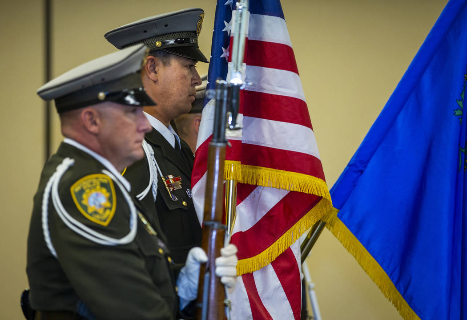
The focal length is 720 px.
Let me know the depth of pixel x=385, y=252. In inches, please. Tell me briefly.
Pixel x=385, y=252 appears at a camera distance of 86.7 in.
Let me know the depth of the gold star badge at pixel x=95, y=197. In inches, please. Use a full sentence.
The gold star badge at pixel x=95, y=197 appears at a camera distance of 54.3 in.
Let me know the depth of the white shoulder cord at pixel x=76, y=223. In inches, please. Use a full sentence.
The white shoulder cord at pixel x=76, y=223 appears at a camera distance of 53.0 in.
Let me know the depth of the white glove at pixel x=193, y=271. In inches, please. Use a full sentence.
The white glove at pixel x=193, y=271 appears at a camera distance of 59.7 in.
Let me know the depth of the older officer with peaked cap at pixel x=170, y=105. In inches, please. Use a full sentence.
The older officer with peaked cap at pixel x=170, y=105 appears at a camera distance of 83.0 in.
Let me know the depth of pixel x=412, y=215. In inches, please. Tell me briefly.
Pixel x=412, y=215 appears at a camera distance of 87.5 in.
